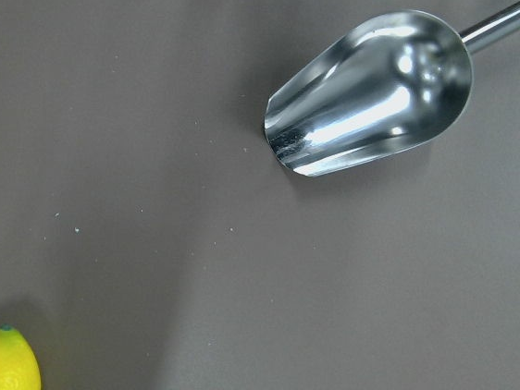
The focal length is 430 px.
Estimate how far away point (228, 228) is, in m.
0.330
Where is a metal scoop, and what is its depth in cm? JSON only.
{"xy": [372, 116], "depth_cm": 32.2}
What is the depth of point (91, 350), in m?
0.322
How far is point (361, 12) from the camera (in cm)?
34.6
